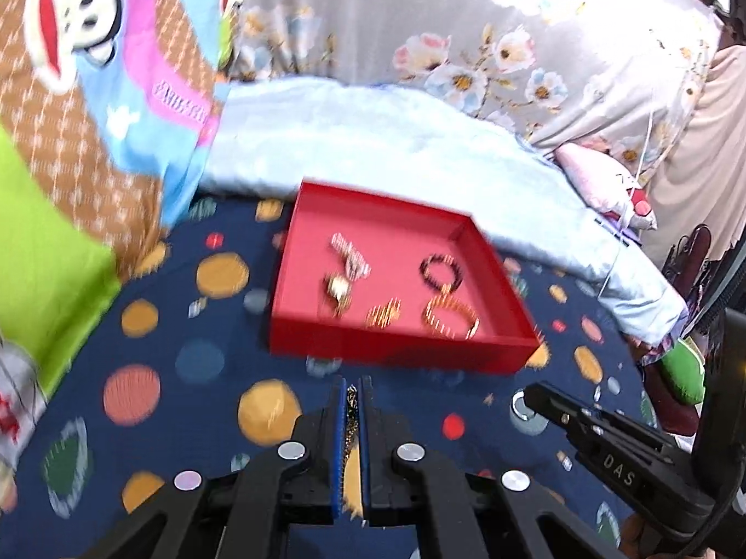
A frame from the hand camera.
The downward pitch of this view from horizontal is 37°.
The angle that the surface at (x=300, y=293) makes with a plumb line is 89°.
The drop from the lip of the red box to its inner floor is 5 cm.
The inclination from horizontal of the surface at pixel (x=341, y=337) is 90°.
